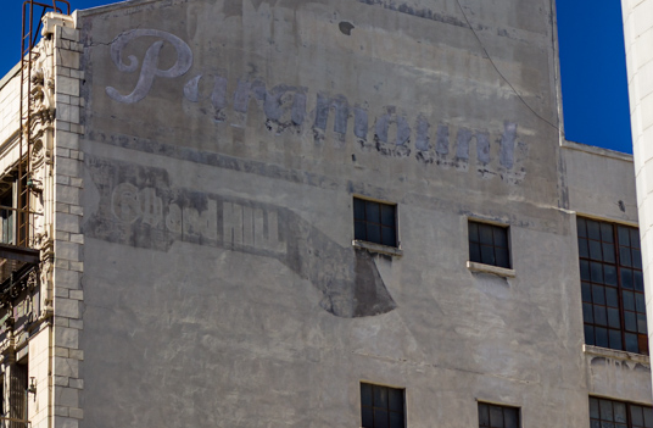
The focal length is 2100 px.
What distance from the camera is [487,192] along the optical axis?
54.6 meters

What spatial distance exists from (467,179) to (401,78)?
3.13 meters

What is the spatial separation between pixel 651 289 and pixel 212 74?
770 inches

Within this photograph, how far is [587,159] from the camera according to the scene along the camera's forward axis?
56680 millimetres

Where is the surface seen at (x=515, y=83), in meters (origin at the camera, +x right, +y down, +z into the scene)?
(5.08, -3.50, 56.29)

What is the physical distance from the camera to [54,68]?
162ft

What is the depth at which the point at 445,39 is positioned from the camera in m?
55.5

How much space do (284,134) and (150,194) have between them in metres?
4.34

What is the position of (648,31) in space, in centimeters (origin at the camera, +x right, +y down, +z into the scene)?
(550, -312, 3586)

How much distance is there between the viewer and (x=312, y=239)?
168ft

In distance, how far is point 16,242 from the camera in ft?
163

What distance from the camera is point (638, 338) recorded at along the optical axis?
181 ft

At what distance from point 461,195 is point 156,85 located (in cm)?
876

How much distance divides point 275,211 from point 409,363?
16.5 feet

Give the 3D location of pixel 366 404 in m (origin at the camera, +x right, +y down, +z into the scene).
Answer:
(0.96, 4.62, 51.04)

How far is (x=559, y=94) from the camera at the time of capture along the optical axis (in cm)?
5706

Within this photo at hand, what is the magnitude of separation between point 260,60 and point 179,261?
616 cm

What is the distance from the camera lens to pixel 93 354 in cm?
4744
